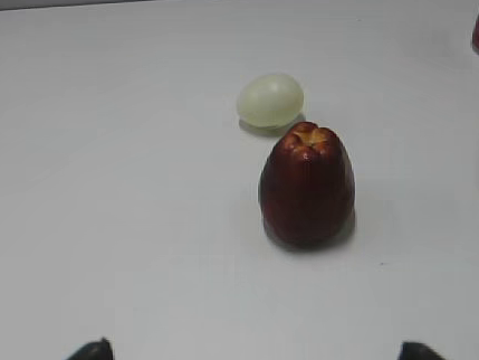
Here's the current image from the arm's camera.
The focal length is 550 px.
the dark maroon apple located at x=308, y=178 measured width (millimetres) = 67
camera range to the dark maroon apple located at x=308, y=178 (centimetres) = 37.1
